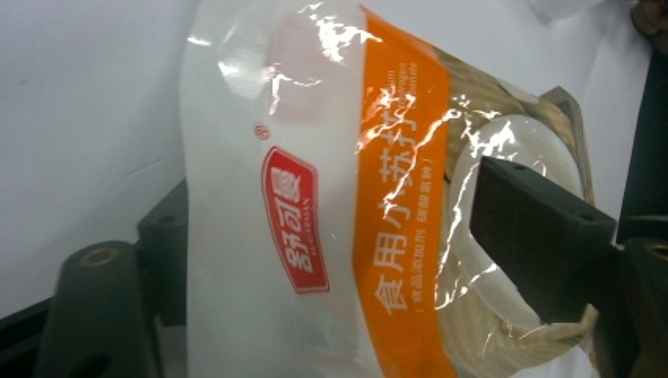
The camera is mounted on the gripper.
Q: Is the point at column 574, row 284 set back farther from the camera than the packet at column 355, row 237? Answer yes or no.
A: no
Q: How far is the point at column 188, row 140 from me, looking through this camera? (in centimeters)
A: around 9.7 centimeters
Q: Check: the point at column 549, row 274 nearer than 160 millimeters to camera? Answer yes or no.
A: yes
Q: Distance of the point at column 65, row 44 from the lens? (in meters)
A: around 0.094 meters
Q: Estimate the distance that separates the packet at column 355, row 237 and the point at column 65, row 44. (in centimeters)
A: around 10.1 centimeters
